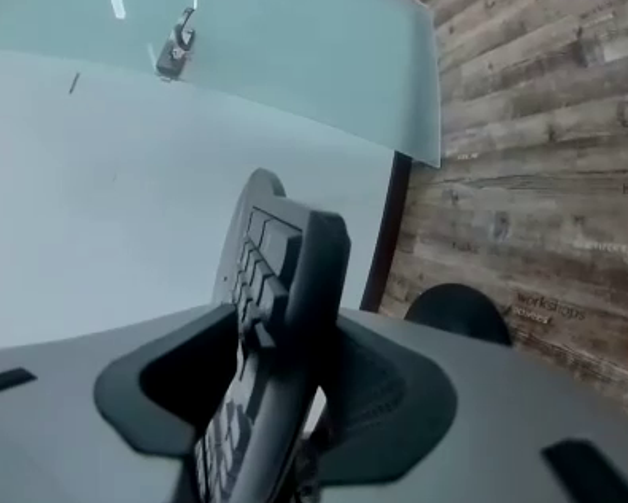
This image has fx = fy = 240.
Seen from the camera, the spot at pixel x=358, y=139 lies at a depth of 36 in.
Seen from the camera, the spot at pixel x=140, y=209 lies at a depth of 26 in.
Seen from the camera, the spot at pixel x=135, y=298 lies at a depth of 29 in.
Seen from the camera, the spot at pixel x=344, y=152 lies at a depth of 34 in.
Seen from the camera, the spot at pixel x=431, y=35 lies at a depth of 33 in.
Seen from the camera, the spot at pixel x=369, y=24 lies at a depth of 28 in.
